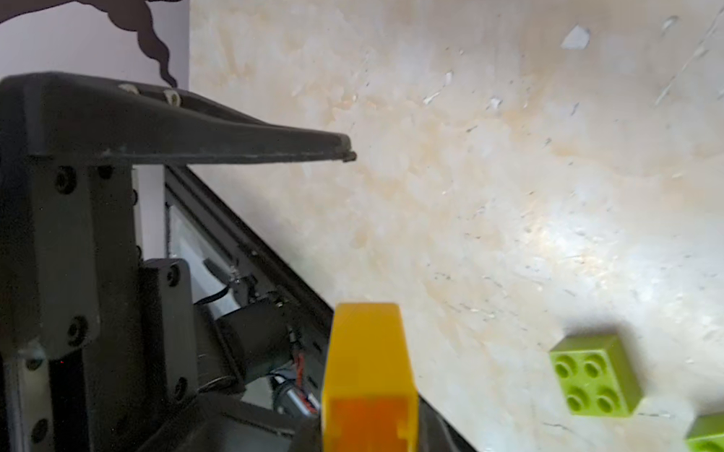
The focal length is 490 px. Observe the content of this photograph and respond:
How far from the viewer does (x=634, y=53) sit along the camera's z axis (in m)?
0.215

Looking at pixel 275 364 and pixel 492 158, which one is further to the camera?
pixel 275 364

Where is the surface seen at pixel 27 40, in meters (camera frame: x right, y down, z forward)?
(-0.362, -0.189, 0.509)

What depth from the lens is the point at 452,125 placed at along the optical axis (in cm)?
30.0

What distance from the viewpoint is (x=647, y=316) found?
0.243 m

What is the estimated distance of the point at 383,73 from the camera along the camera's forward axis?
1.097 feet

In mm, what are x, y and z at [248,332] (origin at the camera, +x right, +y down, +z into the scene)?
(-101, 86, 451)

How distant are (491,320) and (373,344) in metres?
0.233

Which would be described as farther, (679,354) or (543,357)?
(543,357)

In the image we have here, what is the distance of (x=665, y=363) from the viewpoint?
9.55 inches

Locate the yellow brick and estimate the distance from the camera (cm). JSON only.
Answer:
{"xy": [368, 358], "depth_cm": 9.4}

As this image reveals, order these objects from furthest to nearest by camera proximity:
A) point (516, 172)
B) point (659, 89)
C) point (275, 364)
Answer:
point (275, 364) → point (516, 172) → point (659, 89)

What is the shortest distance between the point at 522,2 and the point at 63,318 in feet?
0.790

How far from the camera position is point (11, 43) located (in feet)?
1.645

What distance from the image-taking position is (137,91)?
12.7 centimetres

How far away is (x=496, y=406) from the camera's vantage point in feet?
1.084

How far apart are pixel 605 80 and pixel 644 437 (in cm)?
17.1

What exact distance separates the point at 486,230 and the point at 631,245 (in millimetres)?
83
